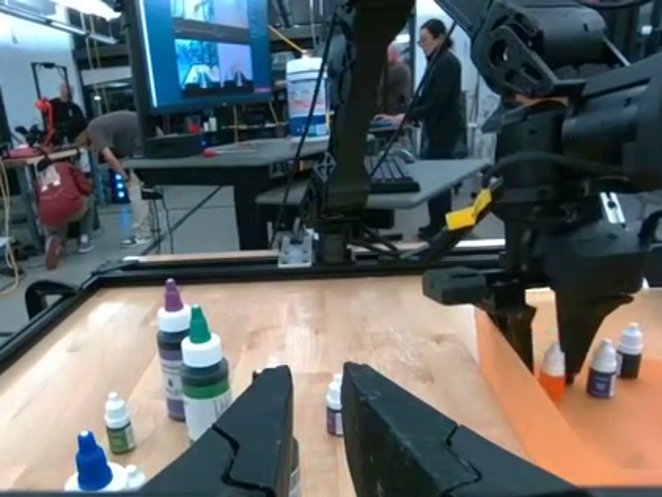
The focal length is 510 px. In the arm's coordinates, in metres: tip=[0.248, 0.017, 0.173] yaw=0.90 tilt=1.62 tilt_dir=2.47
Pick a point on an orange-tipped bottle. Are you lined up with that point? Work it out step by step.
Orange-tipped bottle: pixel (554, 367)
Where the gripper would land, going straight down: below the picture
Error right in the picture ~ 0.215 m
Error up in the picture ~ 0.275 m
Picture right, in the arm's axes = (cos(yaw), sin(yaw)) = (cos(0.90), sin(0.90)) = (0.622, 0.783)
Picture up, in the arm's axes = (-sin(yaw), cos(yaw)) = (-0.783, 0.622)
Move = error right * picture right + error up * picture up = 0.215 * (0.622, 0.783) + 0.275 * (-0.783, 0.622) = (-0.082, 0.339) m
Target = tip + move = (0.248, 0.017) + (-0.082, 0.339) = (0.166, 0.356) m
Distance to move = sqrt((-0.082)**2 + 0.339**2) = 0.349 m
Lined up (within 0.02 m)? 0.349 >= 0.02, so no
